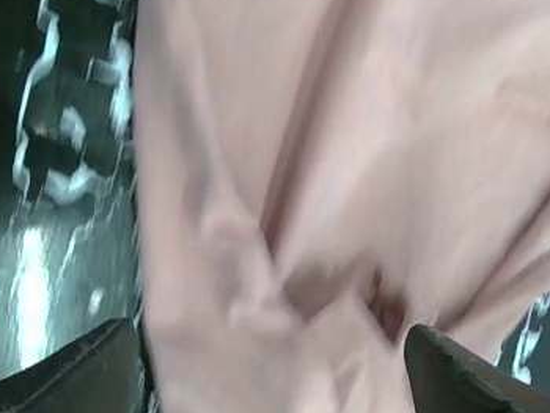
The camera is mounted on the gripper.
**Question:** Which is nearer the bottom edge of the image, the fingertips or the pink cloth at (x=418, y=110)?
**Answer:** The fingertips are closer to the bottom edge than the pink cloth at (x=418, y=110).

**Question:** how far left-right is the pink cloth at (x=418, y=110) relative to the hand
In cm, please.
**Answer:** 7.0 cm right, roughly.

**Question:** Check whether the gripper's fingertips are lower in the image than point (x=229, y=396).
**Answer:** No.

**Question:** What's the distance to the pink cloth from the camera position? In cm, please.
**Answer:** 30.1 cm from the camera.

